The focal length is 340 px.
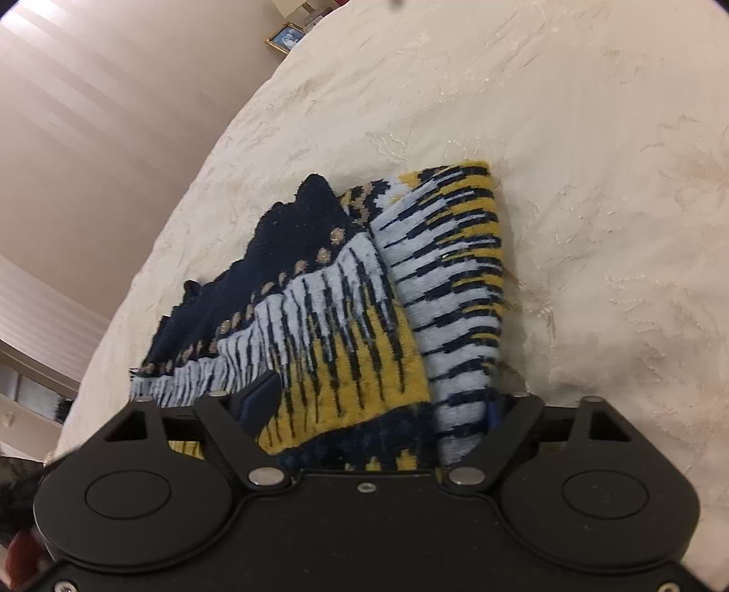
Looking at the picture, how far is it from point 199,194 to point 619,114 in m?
0.591

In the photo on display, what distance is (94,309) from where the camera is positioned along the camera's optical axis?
1008 mm

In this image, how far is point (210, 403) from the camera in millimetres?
86

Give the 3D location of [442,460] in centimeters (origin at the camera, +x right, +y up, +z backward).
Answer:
(2.4, -5.2, -10.3)

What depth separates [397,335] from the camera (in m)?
0.140

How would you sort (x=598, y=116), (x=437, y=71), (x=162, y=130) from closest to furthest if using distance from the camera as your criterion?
(x=598, y=116)
(x=437, y=71)
(x=162, y=130)

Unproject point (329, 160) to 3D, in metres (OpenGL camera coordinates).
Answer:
(-0.034, 0.116, -0.259)

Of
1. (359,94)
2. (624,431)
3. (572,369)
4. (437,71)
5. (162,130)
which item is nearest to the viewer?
(624,431)

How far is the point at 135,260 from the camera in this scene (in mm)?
1068

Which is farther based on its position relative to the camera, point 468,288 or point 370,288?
point 370,288

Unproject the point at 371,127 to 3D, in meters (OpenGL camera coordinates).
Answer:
(0.000, 0.138, -0.244)

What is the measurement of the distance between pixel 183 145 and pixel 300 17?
2.345 ft

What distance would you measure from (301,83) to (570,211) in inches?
18.40

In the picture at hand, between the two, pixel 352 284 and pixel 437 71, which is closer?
pixel 352 284

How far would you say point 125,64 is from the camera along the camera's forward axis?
781mm

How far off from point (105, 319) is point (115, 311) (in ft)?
0.195

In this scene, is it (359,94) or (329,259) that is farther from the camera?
(359,94)

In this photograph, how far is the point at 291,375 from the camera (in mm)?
166

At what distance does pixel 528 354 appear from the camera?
0.113 meters

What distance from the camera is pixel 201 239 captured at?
1.324 ft

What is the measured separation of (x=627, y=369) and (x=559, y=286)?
4.2 centimetres

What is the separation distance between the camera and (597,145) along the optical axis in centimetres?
12.0

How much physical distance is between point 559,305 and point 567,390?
1.25 inches
